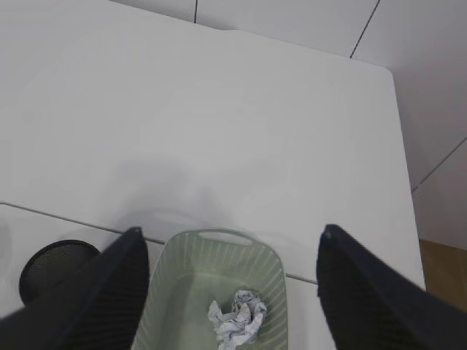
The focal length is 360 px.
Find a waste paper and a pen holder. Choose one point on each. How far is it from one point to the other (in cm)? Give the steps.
Waste paper: pixel (237, 317), depth ≈ 41.2 cm
Pen holder: pixel (51, 266), depth ≈ 39.9 cm
Offset across the image ≈ 21.5 cm
Depth offset = 41.2 − 39.9 = 1.3 cm
Straight-line distance = √(offset across the image² + depth offset²) = √(21.5² + 1.3²) = 21.5 cm
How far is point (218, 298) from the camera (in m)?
0.478
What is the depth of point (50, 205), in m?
0.526
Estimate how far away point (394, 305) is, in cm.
7.3
